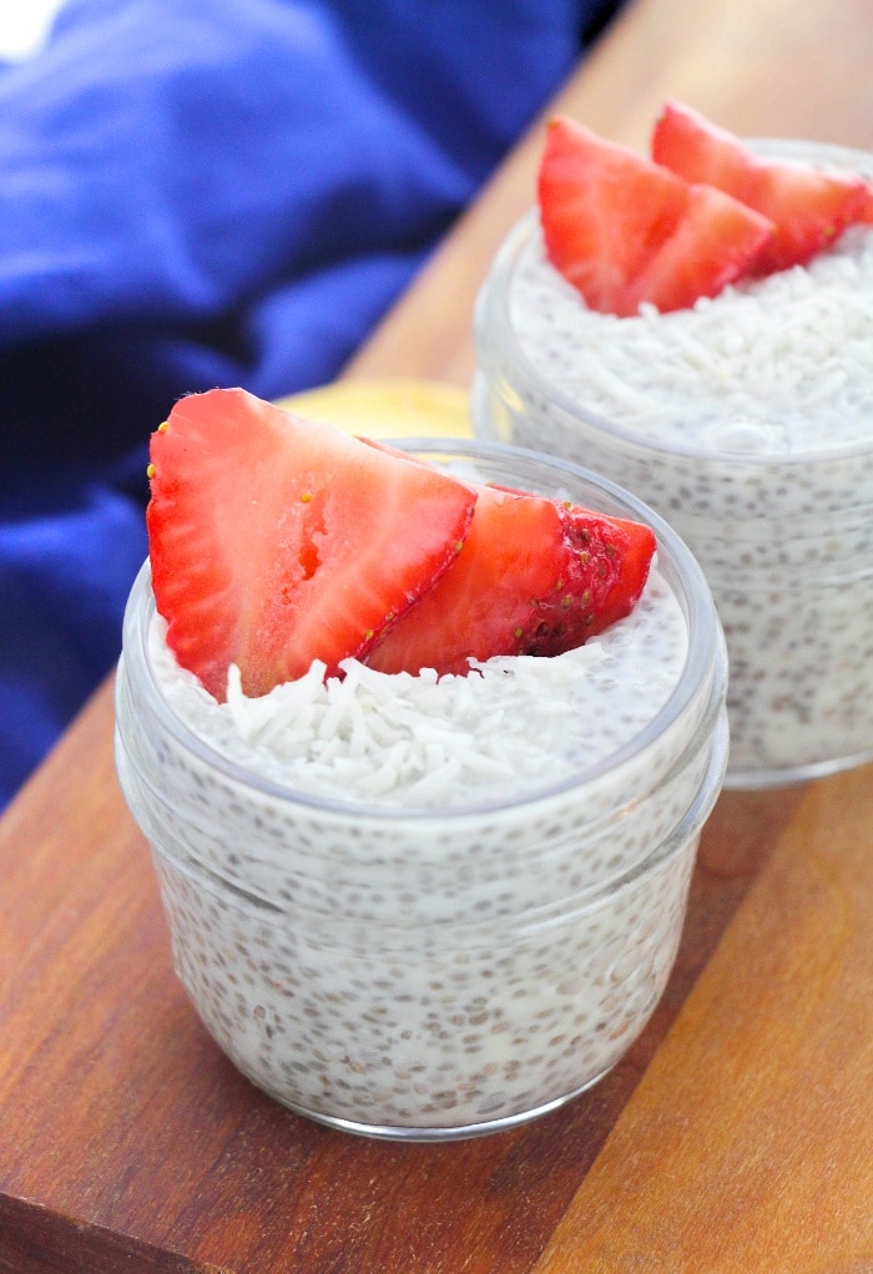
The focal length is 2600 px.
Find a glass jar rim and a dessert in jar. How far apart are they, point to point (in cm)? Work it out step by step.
Glass jar rim: pixel (614, 764), depth: about 27.9 cm
Dessert in jar: pixel (432, 838), depth: about 27.3 cm
Difference in the image plane: about 2.1 cm
Depth difference = 27.9 - 27.3 = 0.6 cm
Distance = sqrt(difference in the image plane^2 + depth difference^2) = sqrt(2.1^2 + 0.6^2) = 2.2 cm
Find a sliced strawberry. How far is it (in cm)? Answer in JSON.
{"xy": [287, 539], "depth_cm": 29.8}
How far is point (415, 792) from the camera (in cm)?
27.7
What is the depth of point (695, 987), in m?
0.333
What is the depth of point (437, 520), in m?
0.293
